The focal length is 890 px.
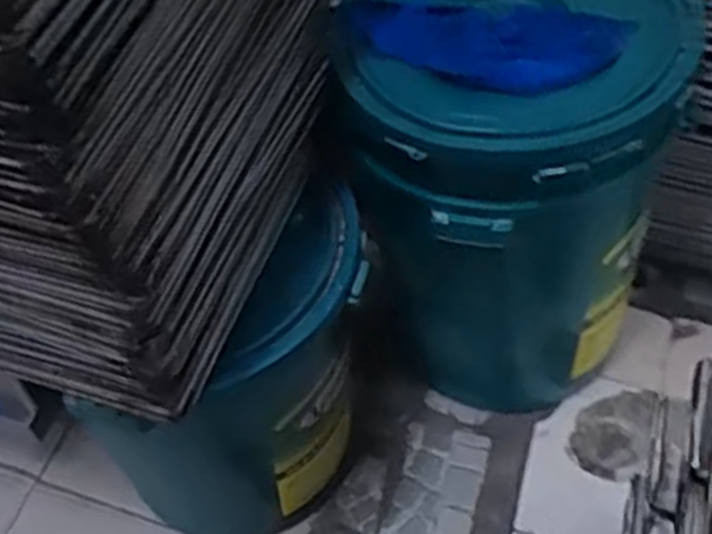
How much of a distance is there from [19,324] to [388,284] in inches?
25.39

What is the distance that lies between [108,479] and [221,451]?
286mm

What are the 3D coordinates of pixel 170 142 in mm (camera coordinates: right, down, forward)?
(-165, -111, 784)

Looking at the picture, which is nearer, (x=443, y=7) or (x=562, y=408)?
(x=443, y=7)

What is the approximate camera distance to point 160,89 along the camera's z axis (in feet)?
2.460

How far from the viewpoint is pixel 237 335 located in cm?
101.2

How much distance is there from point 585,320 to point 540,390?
0.633 feet

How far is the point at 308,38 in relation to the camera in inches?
40.04

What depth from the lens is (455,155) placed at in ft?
3.598

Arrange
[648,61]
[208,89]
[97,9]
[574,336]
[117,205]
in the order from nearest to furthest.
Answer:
[97,9], [117,205], [208,89], [648,61], [574,336]

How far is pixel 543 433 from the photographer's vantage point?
146.4cm

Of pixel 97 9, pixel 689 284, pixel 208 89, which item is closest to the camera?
pixel 97 9

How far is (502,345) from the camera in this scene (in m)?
1.438

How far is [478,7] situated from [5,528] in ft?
3.509

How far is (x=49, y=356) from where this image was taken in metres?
0.909

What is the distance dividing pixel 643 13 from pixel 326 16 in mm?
389

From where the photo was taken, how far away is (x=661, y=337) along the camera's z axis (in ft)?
5.155

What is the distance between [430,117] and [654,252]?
603mm

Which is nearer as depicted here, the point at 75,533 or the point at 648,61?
the point at 648,61

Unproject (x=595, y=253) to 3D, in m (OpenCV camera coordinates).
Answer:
(0.332, -0.018, 1.249)

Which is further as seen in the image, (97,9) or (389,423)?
(389,423)

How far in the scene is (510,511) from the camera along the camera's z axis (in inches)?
54.51

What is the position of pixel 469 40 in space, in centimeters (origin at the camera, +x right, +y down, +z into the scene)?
(14.2, -28.4, 112.2)
